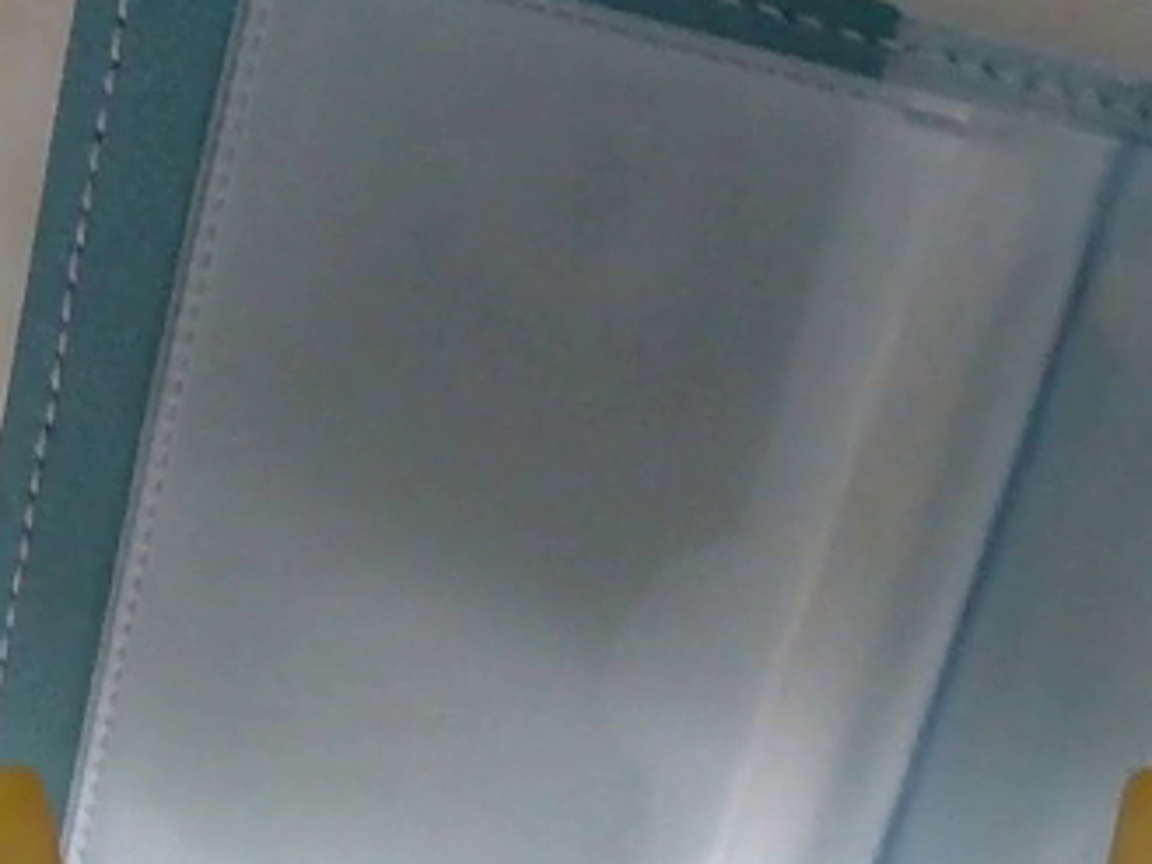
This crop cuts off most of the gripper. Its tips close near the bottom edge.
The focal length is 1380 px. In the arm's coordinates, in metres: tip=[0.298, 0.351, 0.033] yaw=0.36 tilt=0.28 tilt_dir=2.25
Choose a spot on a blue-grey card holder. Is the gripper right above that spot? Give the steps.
Blue-grey card holder: at (512, 519)
Where the gripper would land: (603, 735)
Error right in the picture ~ -0.008 m
Error up in the picture ~ 0.017 m
Picture right, in the arm's axes = (cos(yaw), sin(yaw)) = (cos(0.36), sin(0.36)) = (0.936, 0.352)
Picture up, in the arm's axes = (-sin(yaw), cos(yaw)) = (-0.352, 0.936)
Move = error right * picture right + error up * picture up = -0.008 * (0.936, 0.352) + 0.017 * (-0.352, 0.936) = (-0.013, 0.013) m
New position = tip + move = (0.298, 0.351) + (-0.013, 0.013) = (0.285, 0.364) m
Distance to move = sqrt((-0.013)**2 + 0.013**2) = 0.018 m
Lined up (within 0.02 m)? 0.018 < 0.02, so yes
